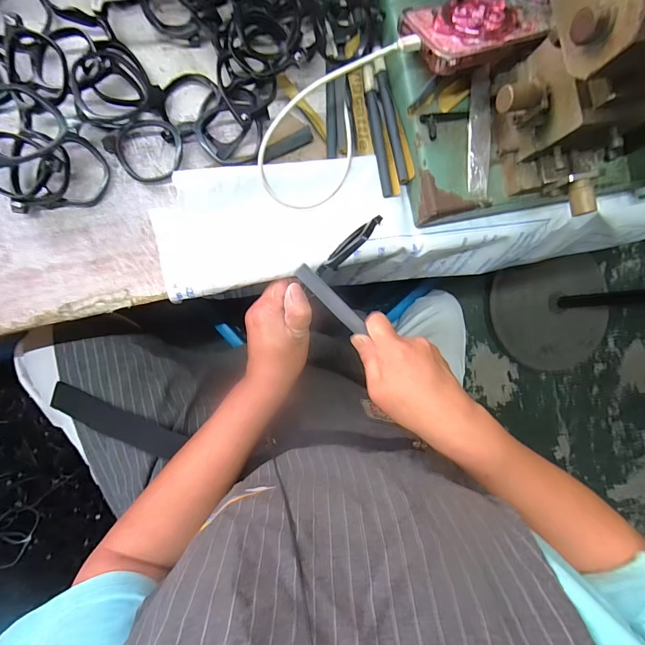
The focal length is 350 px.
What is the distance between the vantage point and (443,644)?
0.159 m

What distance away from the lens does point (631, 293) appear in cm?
122.2

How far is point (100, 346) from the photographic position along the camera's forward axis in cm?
43.5

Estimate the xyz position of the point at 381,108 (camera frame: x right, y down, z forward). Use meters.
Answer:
(0.056, -0.204, 0.337)

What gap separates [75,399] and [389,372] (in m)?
0.360

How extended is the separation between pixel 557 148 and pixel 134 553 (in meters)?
0.458

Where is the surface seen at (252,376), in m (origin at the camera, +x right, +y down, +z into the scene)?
(-0.064, 0.049, 0.324)

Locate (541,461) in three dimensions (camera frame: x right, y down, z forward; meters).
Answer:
(0.177, 0.112, 0.286)

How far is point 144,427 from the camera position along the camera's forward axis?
400 mm

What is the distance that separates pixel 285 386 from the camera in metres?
0.322

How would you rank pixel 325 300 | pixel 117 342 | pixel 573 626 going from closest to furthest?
1. pixel 573 626
2. pixel 325 300
3. pixel 117 342

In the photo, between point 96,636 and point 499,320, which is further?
point 499,320

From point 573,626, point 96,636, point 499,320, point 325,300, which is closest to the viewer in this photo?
point 573,626

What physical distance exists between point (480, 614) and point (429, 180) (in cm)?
30.3

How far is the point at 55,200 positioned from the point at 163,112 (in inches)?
4.64

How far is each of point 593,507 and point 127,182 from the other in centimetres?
46.8

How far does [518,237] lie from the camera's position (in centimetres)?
38.5

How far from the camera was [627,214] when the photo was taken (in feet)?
1.354

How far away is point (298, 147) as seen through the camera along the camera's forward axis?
33.2 cm

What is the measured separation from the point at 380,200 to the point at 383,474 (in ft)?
0.800

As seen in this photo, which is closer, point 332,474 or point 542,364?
point 332,474

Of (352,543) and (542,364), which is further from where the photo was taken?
(542,364)

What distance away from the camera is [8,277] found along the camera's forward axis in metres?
0.294
